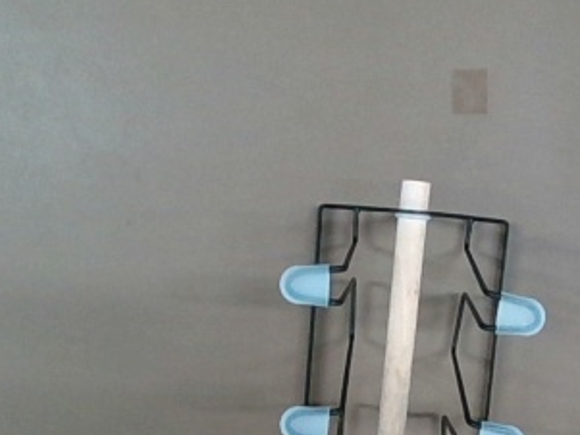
Q: The rack located at (x=318, y=426) or the spot at (x=309, y=187): which one is nearer the camera?
a. the spot at (x=309, y=187)
b. the rack located at (x=318, y=426)
A: b
Q: Guess how far the spot at (x=515, y=179) is from the lens.
a. 0.501 m
b. 0.135 m
c. 0.260 m
d. 0.070 m
A: a
Q: How far is the spot at (x=465, y=52) from me, looking through this camera?
a. 0.243 m
b. 0.507 m
c. 0.733 m
d. 0.351 m
A: b
Q: What's the straight distance from the spot at (x=434, y=193) over to the rack located at (x=318, y=426)?
a. 0.202 m
b. 0.413 m
c. 0.098 m
A: a
Q: I want to know how far the spot at (x=527, y=141) is from the camera.
a. 3.110 m
b. 0.919 m
c. 0.500 m
d. 1.691 m
A: c
